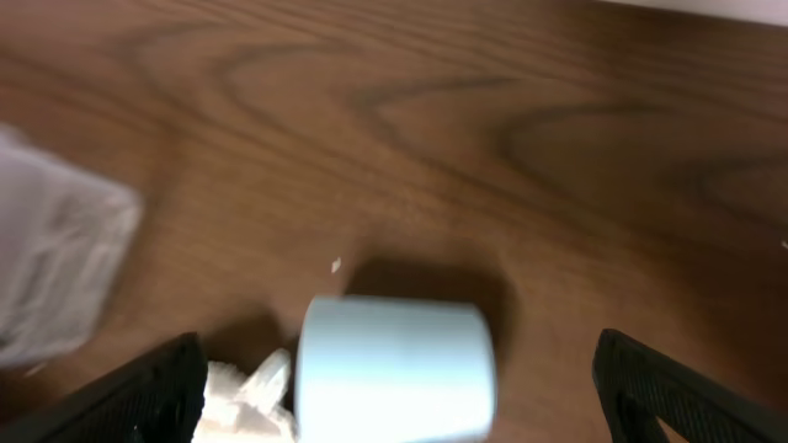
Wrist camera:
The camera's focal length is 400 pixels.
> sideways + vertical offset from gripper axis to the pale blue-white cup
For a straight-on approach to the pale blue-white cup, shift the end effector 0.1 inches right and 2.1 inches down.
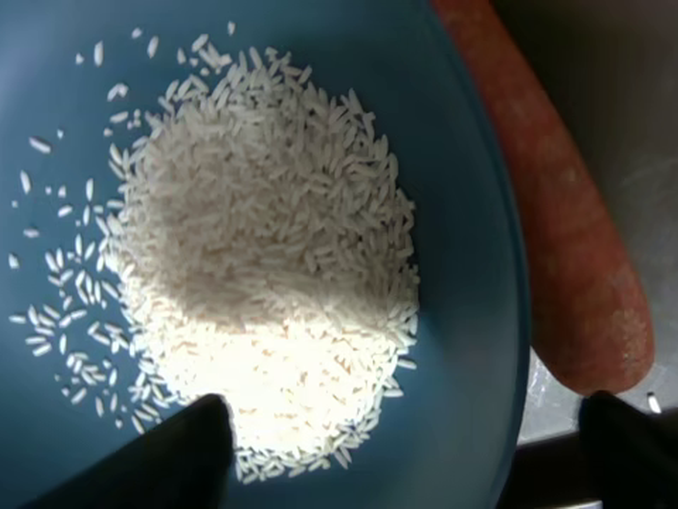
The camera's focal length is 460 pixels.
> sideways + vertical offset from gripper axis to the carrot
For a straight-on approach to the carrot, shift the end effector 1.7 inches right and 0.4 inches up.
